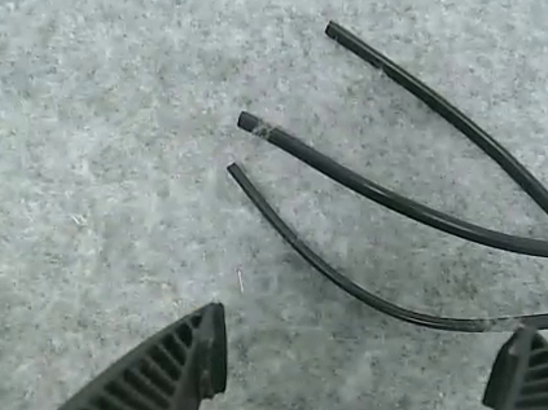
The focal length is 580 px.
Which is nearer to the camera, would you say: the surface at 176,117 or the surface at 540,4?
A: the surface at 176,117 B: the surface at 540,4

A

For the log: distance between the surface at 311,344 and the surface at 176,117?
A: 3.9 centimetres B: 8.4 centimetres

B

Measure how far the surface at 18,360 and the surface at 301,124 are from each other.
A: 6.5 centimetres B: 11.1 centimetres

B

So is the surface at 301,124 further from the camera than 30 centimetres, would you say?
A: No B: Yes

A

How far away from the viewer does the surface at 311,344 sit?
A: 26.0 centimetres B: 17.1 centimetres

B

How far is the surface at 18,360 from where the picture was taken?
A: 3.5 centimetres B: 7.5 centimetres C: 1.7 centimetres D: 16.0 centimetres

D

